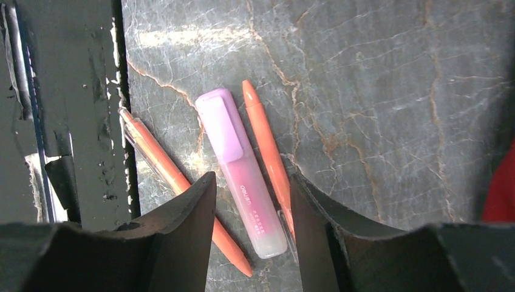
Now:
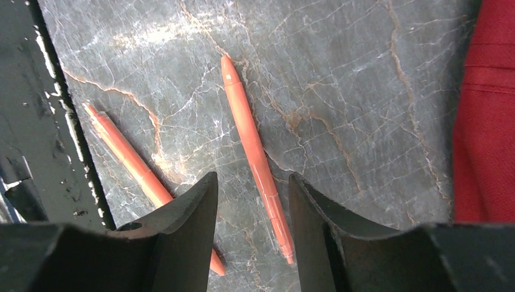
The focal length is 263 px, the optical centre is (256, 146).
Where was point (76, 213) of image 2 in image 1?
[105, 196]
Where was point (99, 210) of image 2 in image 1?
[128, 197]
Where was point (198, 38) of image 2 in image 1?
[259, 55]
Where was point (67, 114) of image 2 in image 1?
[120, 102]
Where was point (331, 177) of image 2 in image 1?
[355, 203]
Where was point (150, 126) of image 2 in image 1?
[196, 126]
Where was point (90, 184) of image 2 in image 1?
[126, 170]
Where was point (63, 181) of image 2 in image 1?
[101, 163]
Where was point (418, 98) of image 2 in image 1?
[447, 143]
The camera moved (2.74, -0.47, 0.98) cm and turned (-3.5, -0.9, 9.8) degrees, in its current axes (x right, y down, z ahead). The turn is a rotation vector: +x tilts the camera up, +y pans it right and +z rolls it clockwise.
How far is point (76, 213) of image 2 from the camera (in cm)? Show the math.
Same point in image 1: (105, 196)
Lens distortion: small
With the camera's turn undone = (105, 196) rotated by (3.5, 0.9, -9.8) degrees = (121, 203)
Parallax in x = 121 - 76 = 45 px
Pixels from centre = 121 - 256 = -135 px
Depth = (focal length * move right - pixels from centre * move ahead) / parallax = (263 * 2.74 - (-135) * 0.98) / 45 = (720.62 - (-132.3)) / 45 = 852.92 / 45 = 19.0 cm
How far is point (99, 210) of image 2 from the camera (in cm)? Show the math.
Same point in image 1: (128, 197)
Lens distortion: small
With the camera's turn undone = (128, 197) rotated by (3.5, 0.9, -9.8) degrees = (144, 200)
Parallax in x = 144 - 99 = 45 px
Pixels from centre = 144 - 256 = -112 px
Depth = (focal length * move right - pixels from centre * move ahead) / parallax = (263 * 2.74 - (-112) * 0.98) / 45 = (720.62 - (-109.76)) / 45 = 830.38 / 45 = 18.5 cm
